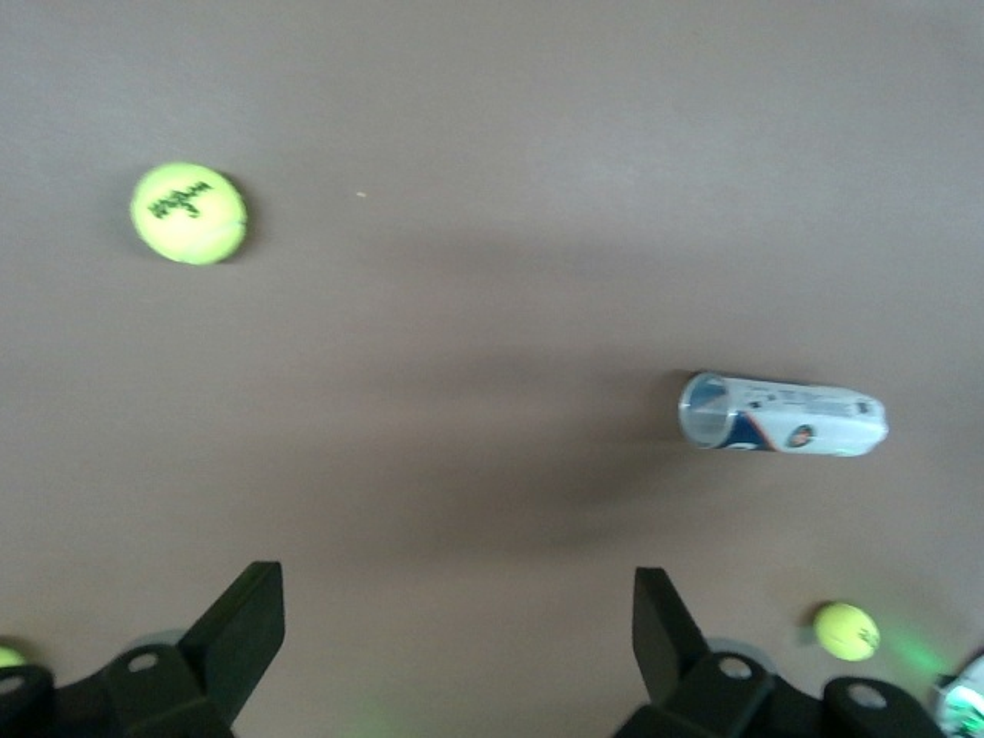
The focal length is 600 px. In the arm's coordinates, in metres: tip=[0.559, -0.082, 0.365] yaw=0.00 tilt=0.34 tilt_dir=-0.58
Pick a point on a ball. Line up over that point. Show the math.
Ball: at (186, 208)
Where the gripper would land: (361, 339)
Offset right in the image ~ -0.109 m
Offset up in the image ~ 0.111 m
Image right, in the arm's axes = (cos(yaw), sin(yaw)) = (cos(0.00), sin(0.00)) = (1.000, 0.000)
Image up, in the arm's axes = (-sin(yaw), cos(yaw)) = (0.000, 1.000)
Move = offset right * image right + offset up * image up = -0.109 * (1.000, 0.000) + 0.111 * (0.000, 1.000) = (-0.109, 0.111) m
Goal = tip + move = (0.559, -0.082) + (-0.109, 0.111) = (0.450, 0.029) m
Length of the move = sqrt((-0.109)**2 + 0.111**2) = 0.156 m
Lined up already (within 0.02 m)? 0.156 >= 0.02, so no
